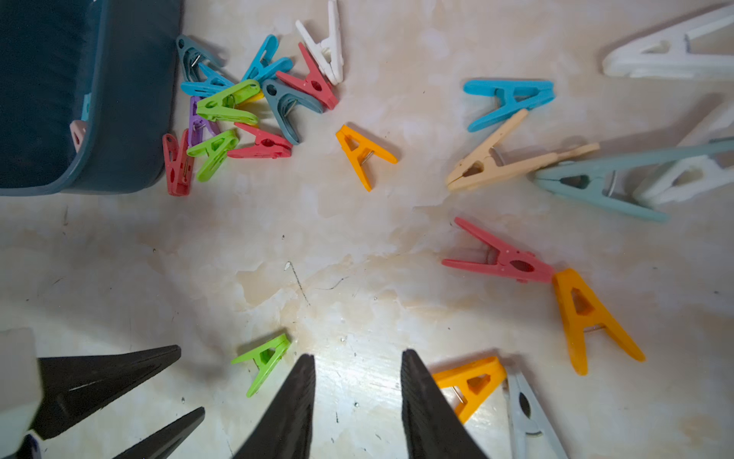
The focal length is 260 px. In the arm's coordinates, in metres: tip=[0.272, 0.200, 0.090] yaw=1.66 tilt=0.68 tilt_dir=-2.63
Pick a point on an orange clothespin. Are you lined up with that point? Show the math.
Orange clothespin: pixel (468, 383)
Going straight down, the gripper lands at: (400, 323)
Error right in the image ≈ 0.042 m
Error up in the image ≈ -0.030 m
Image right, in the arm's axes = (cos(yaw), sin(yaw)) = (cos(1.66), sin(1.66)) = (-0.089, 0.996)
Image up, in the arm's axes = (-sin(yaw), cos(yaw)) = (-0.996, -0.089)
Move = error right × image right + error up × image up = 0.042 × (-0.089, 0.996) + (-0.030) × (-0.996, -0.089) = (0.026, 0.045) m
Goal = tip + move = (0.272, 0.200) + (0.026, 0.045) = (0.298, 0.245) m
Distance to move = √(0.026² + 0.045²) = 0.052 m
Lined up (within 0.02 m)? 0.052 ≥ 0.02, so no
